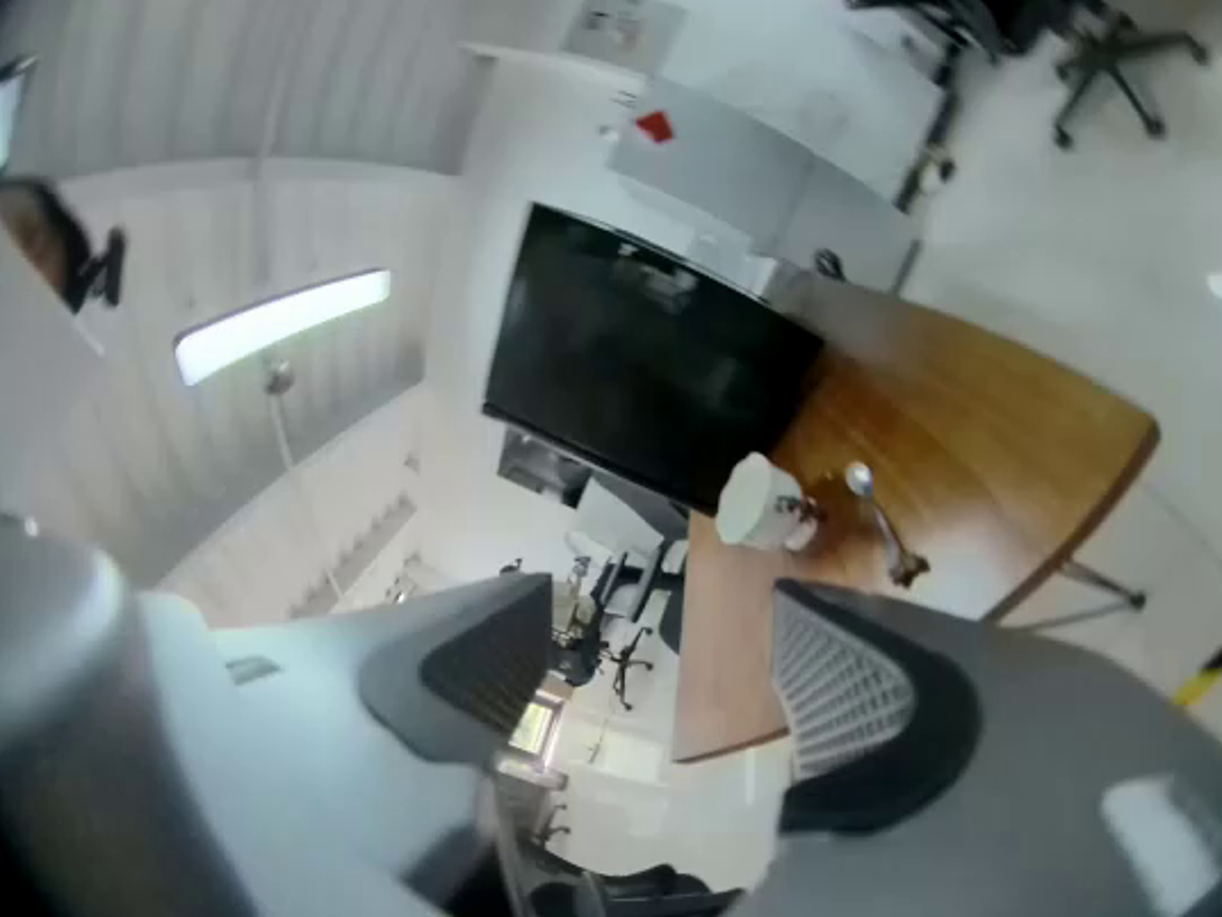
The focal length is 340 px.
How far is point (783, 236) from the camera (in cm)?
138.8
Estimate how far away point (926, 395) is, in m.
0.288
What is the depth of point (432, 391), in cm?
271.0
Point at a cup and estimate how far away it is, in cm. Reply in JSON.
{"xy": [764, 505], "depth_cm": 31.9}
